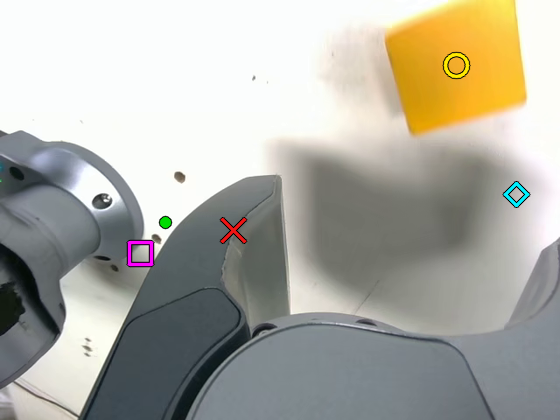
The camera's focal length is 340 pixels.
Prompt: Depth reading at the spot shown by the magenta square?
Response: around 29.0 cm

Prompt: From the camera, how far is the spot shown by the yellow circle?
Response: around 12.1 cm

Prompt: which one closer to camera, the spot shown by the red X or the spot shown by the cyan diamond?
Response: the spot shown by the red X

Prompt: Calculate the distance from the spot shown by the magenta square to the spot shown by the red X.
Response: around 22.8 cm

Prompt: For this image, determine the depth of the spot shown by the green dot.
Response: around 26.1 cm

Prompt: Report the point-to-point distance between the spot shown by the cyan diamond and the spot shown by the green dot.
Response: around 22.7 cm

